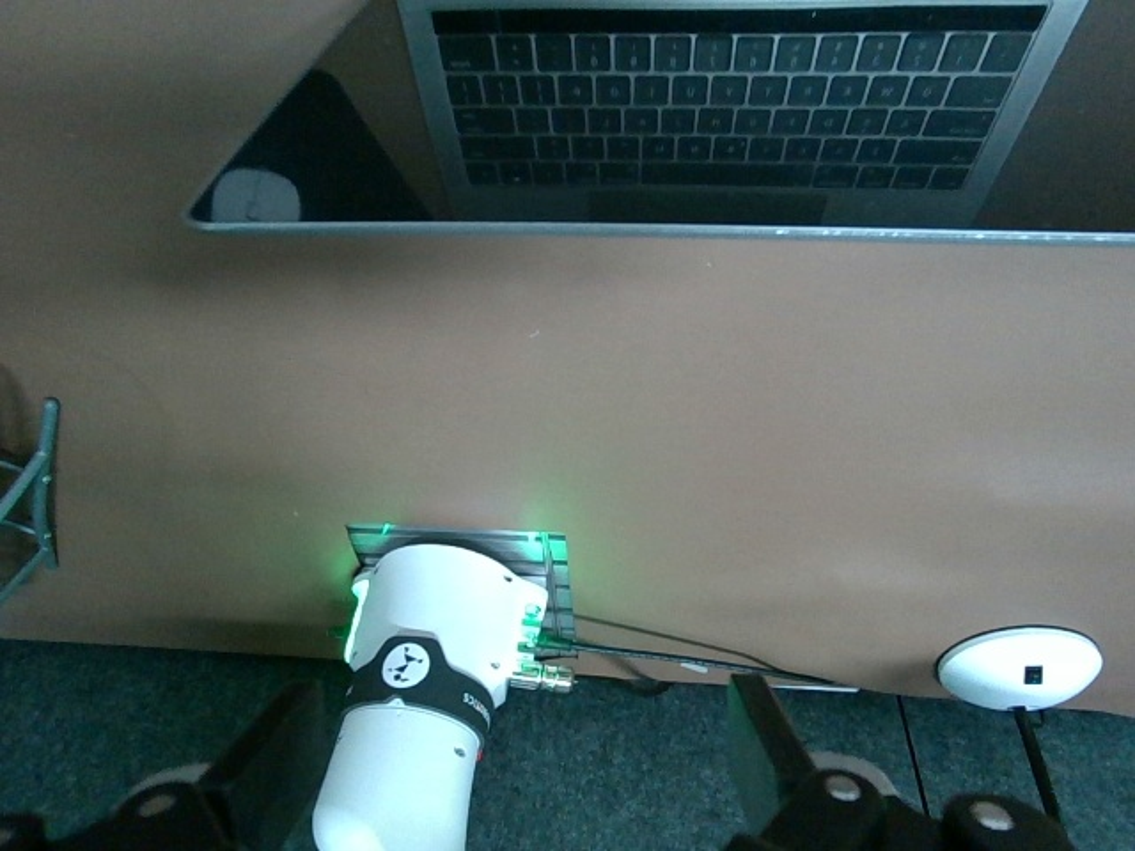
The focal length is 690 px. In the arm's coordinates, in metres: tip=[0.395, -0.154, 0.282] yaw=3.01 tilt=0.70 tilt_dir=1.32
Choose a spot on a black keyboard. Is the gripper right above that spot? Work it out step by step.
Black keyboard: at (821, 98)
Where the gripper would land: (605, 173)
Offset right in the image ≈ 0.103 m
Offset up in the image ≈ 0.041 m
Image right, in the arm's axes = (cos(yaw), sin(yaw)) = (cos(3.01), sin(3.01)) = (-0.991, 0.131)
Image up, in the arm's axes = (-sin(yaw), cos(yaw)) = (-0.131, -0.991)
Move = offset right × image right + offset up × image up = 0.103 × (-0.991, 0.131) + 0.041 × (-0.131, -0.991) = (-0.107, -0.027) m
Target = tip + move = (0.395, -0.154) + (-0.107, -0.027) = (0.288, -0.181) m
Length of the move = √((-0.107)² + (-0.027)²) = 0.110 m
Lined up (within 0.02 m)? 0.110 ≥ 0.02, so no
